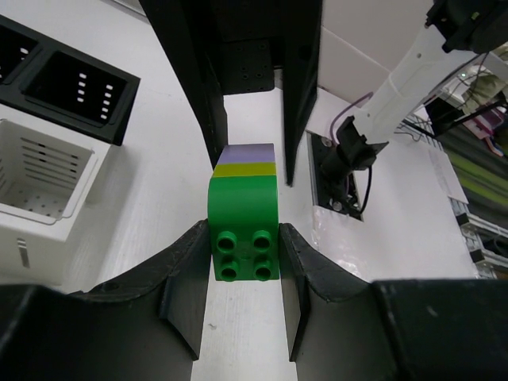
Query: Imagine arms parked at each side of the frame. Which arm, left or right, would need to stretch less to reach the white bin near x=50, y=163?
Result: Left
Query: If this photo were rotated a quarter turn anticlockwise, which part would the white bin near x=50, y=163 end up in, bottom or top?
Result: Bottom
